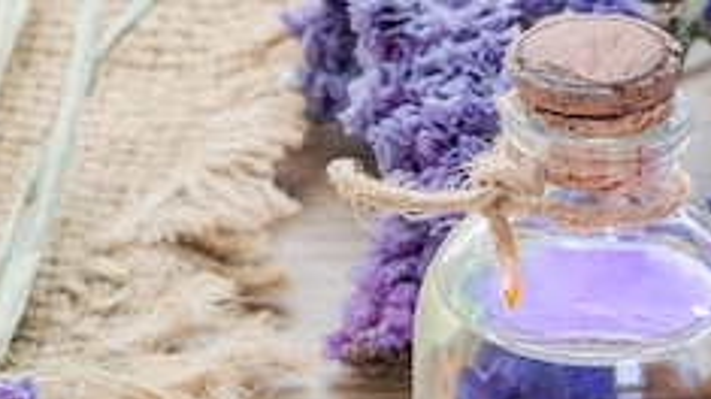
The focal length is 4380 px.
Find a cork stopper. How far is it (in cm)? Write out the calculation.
Location: (594, 71)
Endpoints: (506, 68), (679, 74)
Apparent size = √((679 − 506)² + (74 − 68)²) = 173 px
Actual size ≈ 2.2 cm
Depth = focal length × actual size ÷ apparent size = 4380 × 2.2 ÷ 173 = 55.7 cm
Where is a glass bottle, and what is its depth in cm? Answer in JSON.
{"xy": [588, 391], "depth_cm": 57.9}
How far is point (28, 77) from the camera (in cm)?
74.2
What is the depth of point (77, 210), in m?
0.71
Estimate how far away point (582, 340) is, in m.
0.58
